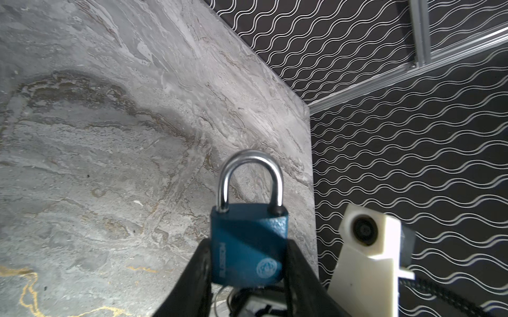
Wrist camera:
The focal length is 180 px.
Q1. Exceeds 20 mm in width: the blue padlock? Answer yes or no.
A1. yes

Q2. Checking: how far is the blue padlock from my camera right now?
A2. 80 mm from the camera.

Q3. Estimate the camera's range to the shackle.
A3. Close to 83 mm.

